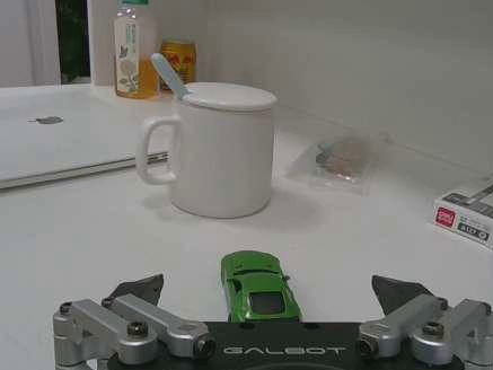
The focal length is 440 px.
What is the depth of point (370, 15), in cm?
60.5
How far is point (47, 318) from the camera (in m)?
0.239
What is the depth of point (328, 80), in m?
0.685
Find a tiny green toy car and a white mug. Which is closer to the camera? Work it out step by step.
Tiny green toy car: at (258, 294), depth ≈ 23.6 cm
White mug: at (219, 173), depth ≈ 34.9 cm
Compare the depths: 23.6 < 34.9
Closer: tiny green toy car
